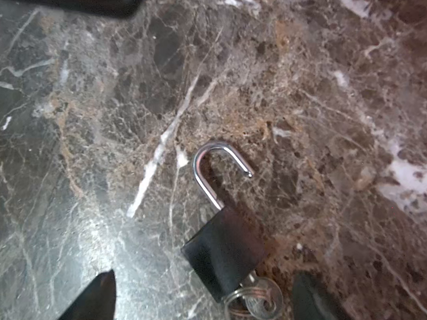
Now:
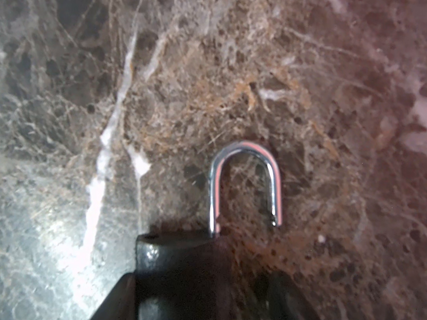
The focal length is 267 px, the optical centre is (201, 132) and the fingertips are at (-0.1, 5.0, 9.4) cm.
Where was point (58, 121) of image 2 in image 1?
[138, 120]
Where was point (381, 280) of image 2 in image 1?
[343, 294]
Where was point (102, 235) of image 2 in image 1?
[146, 200]
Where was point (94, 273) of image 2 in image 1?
[135, 224]
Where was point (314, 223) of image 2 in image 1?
[295, 232]
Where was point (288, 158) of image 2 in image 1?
[284, 179]
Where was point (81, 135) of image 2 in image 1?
[149, 132]
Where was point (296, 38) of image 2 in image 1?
[306, 97]
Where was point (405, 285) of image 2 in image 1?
[362, 304]
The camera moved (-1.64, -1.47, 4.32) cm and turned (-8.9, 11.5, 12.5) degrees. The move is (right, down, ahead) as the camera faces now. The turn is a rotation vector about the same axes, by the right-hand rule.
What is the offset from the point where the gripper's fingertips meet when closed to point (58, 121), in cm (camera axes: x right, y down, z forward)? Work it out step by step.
Match in image 1: (138, 120)
Lens distortion: small
Without the rotation = (138, 120) rotated by (8.9, -11.5, -12.5) degrees = (71, 97)
Shift in y = 97 − 121 = -24 px
Pixels from centre = 97 − 132 = -35 px
Depth = (focal length × move down − pixels from centre × move ahead) ÷ shift = (267 × (-1.47) − (-35) × 4.32) ÷ (-24) = (-392.49 − (-151.2)) ÷ (-24) = -241.29 ÷ (-24) = 10.1 cm
Right of the camera = (x − centre x) × depth ÷ focal length = (58 − 201) × 10.1 ÷ 267 = -5.4 cm
Down from the camera = (y − centre y) × depth ÷ focal length = (121 − 132) × 10.1 ÷ 267 = -0.4 cm
From the fingertips = (right, down, depth) − fingertips = (-5.4, -0.4, 10.1) − (-0.1, 5.0, 9.4) = (-5.3, -5.4, 0.7) cm
If I closed now, would that point be between the fingertips? no
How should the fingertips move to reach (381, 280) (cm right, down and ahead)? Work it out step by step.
Match in image 1: (343, 294)
Lens distortion: small
Without the rotation = (343, 294) rotated by (8.9, -11.5, -12.5) degrees = (296, 208)
Shift in x = 296 − 381 = -85 px
Pixels from centre = 296 − 201 = 95 px
Depth = (focal length × move right − pixels from centre × move ahead) ÷ shift = (267 × (-1.64) − 95 × 4.32) ÷ (-85) = (-437.88 − 410.4) ÷ (-85) = -848.28 ÷ (-85) = 10.0 cm
Right of the camera ≈ 6.8 cm
Down from the camera ≈ 5.2 cm
From the fingertips = (right, down, depth) − fingertips = (6.8, 5.2, 10.0) − (-0.1, 5.0, 9.4) = (6.9, 0.2, 0.6) cm
If I closed now, would that point be between the fingertips? no
